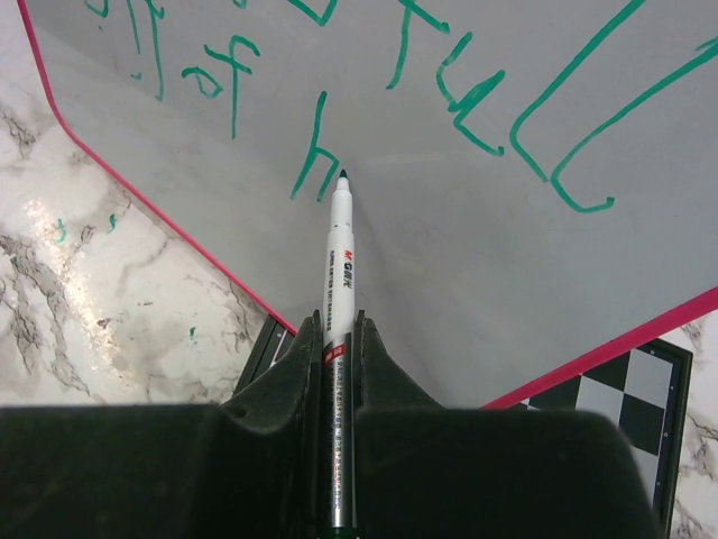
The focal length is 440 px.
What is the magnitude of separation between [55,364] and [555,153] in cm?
32.8

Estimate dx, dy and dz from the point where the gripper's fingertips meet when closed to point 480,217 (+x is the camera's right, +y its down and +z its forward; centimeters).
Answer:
(5.0, -4.0, 1.5)

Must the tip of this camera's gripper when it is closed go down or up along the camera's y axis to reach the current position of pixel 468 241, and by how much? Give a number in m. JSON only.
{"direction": "up", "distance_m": 0.032}

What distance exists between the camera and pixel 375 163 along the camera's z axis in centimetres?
17.8

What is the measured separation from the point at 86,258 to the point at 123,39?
163mm

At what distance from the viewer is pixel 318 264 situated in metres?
0.240

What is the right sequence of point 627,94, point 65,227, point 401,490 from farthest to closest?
point 65,227, point 627,94, point 401,490

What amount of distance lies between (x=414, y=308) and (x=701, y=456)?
29.9cm

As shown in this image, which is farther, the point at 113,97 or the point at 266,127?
the point at 113,97

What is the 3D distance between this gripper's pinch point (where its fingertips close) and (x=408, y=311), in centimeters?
8.0

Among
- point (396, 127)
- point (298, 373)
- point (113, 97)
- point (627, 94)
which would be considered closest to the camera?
point (298, 373)

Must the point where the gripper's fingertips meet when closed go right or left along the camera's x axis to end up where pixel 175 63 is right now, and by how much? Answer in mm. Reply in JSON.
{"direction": "left", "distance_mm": 85}

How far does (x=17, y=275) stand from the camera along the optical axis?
0.307 m

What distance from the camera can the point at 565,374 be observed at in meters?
0.188

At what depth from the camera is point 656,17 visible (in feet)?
0.336

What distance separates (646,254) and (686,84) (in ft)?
0.169

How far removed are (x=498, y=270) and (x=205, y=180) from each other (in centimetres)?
17.5

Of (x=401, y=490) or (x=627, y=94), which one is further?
(x=627, y=94)

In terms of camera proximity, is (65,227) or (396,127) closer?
(396,127)

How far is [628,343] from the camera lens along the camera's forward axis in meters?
0.160

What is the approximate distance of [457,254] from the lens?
0.596 feet

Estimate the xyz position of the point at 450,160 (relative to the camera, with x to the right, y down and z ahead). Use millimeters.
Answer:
(32, -40, 157)

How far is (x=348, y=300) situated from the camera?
139 millimetres

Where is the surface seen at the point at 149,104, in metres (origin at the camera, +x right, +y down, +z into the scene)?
(-0.119, -0.094, 0.245)

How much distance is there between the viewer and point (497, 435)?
1.27 inches

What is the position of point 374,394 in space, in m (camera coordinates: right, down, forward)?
(0.002, 0.023, 0.082)

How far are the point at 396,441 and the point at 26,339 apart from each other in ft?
1.161
